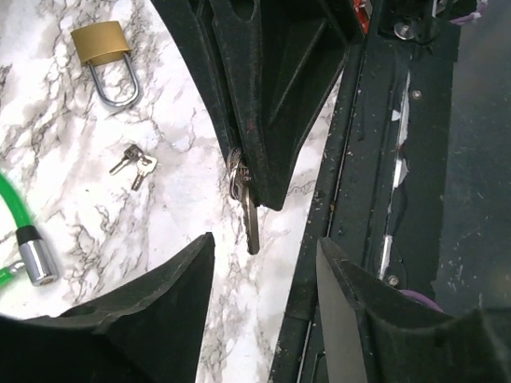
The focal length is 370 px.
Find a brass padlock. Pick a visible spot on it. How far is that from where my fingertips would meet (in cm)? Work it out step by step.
Where the fingertips would meet: pixel (265, 247), depth ~ 14.9 cm
Brass padlock: pixel (99, 42), depth ~ 42.0 cm
Ahead = object depth - fingertip depth = 42.0 - 14.9 = 27.1 cm
Right of the fingertips ~ -20.5 cm
Down from the fingertips ~ -20.3 cm
Distance = sqrt(ahead**2 + right**2 + down**2) = sqrt(27.1**2 + (-20.5)**2 + (-20.3)**2) = 39.6 cm
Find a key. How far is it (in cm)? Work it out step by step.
Position in the image: (132, 154)
Edges: (111, 168), (140, 148)
Size in the image = sqrt((140 - 111)**2 + (168 - 148)**2) = 35 px
Real size ~ 3.7 cm
Depth = focal length * real size / size in the image = 370 * 3.7 / 35 = 39.1 cm
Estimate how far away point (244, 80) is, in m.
0.127
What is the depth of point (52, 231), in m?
0.365
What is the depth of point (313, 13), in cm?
14.0
